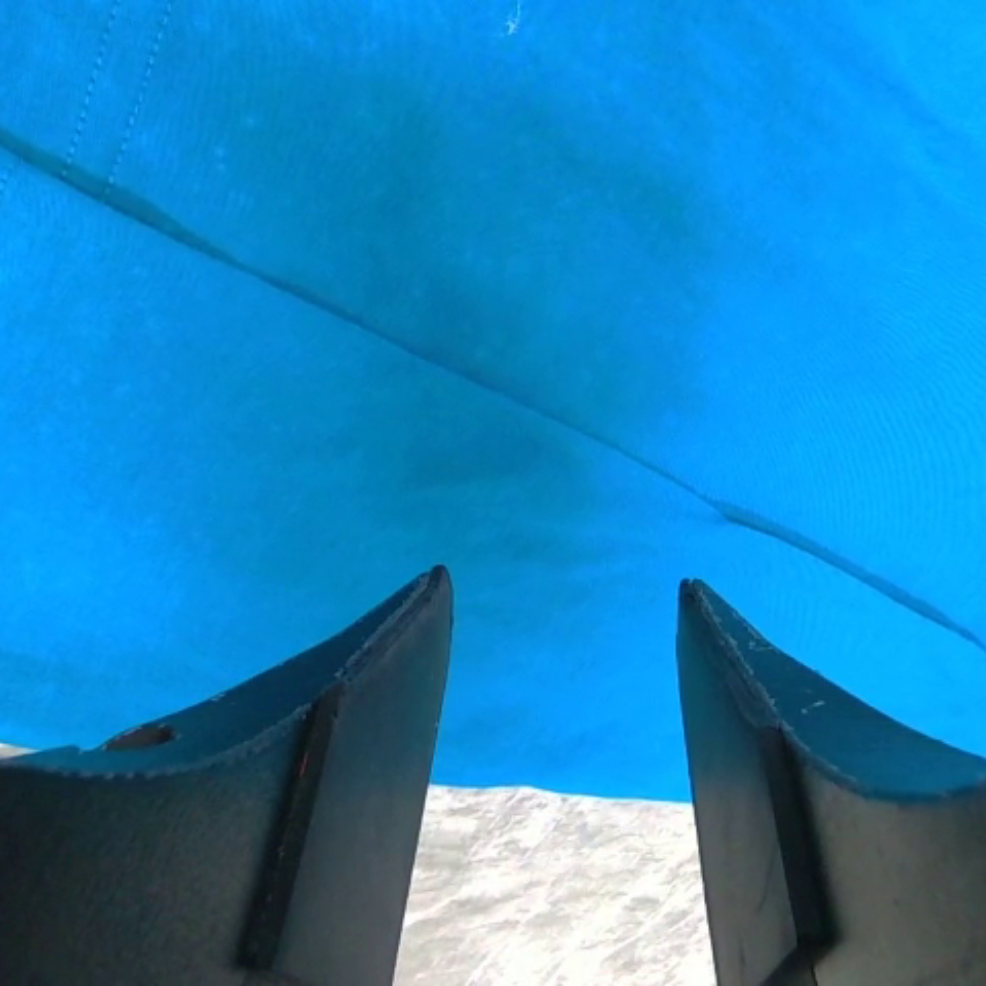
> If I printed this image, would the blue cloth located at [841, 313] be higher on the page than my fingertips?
Yes.
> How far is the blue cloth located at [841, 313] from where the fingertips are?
Approx. 124mm.
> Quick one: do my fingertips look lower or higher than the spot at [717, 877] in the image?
Higher.
